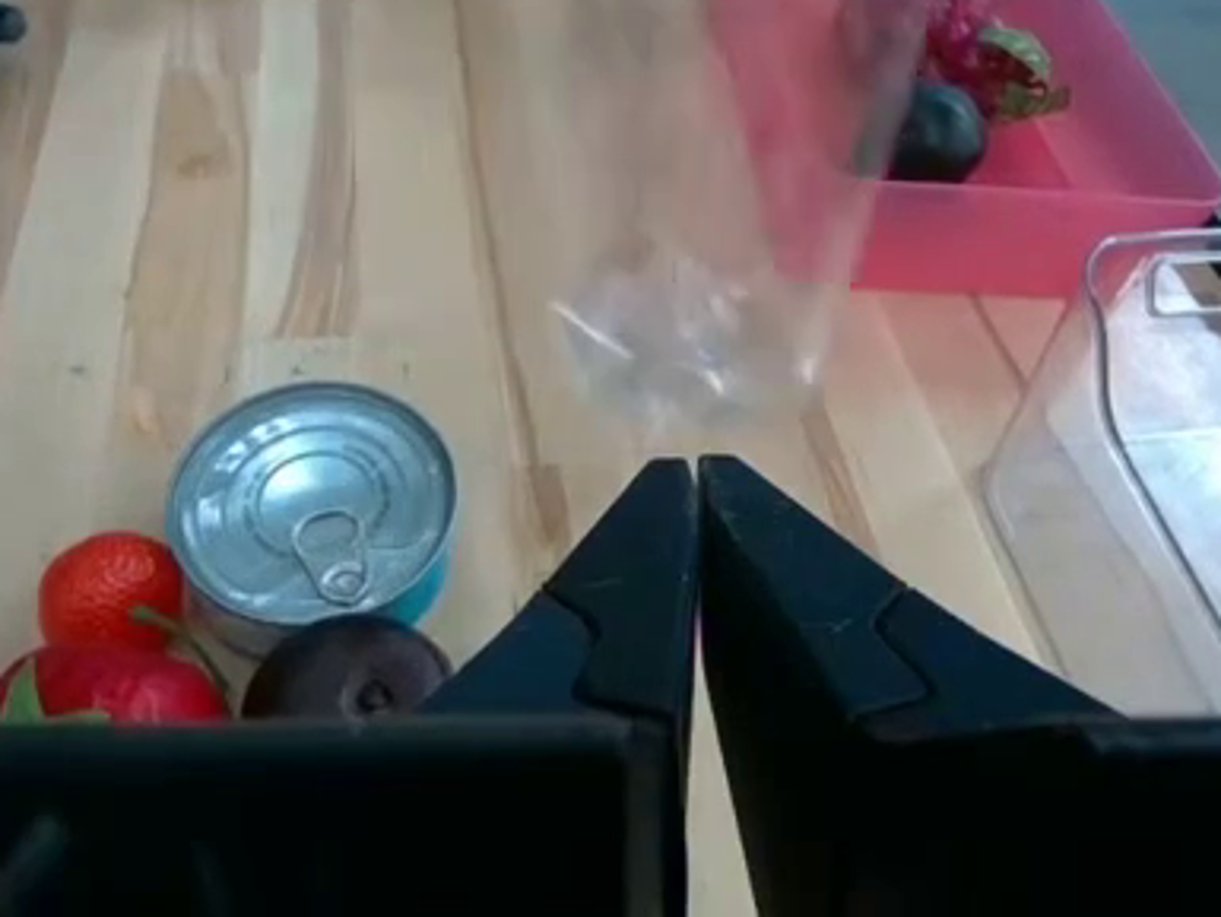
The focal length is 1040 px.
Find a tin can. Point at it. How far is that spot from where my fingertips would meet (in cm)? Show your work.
Where the fingertips would meet: at (717, 512), depth ≈ 10.9 cm
Tin can: at (309, 531), depth ≈ 30.9 cm
Ahead = object depth − fingertip depth = 30.9 − 10.9 = 20.0 cm
Right of the fingertips ≈ -10.2 cm
Down from the fingertips ≈ 4.0 cm
Distance = √(ahead² + right² + down²) = √(20.0² + (-10.2)² + 4.0²) = 22.8 cm
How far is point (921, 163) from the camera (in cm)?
46.2
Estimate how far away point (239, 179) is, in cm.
44.3
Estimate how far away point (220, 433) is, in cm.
32.2
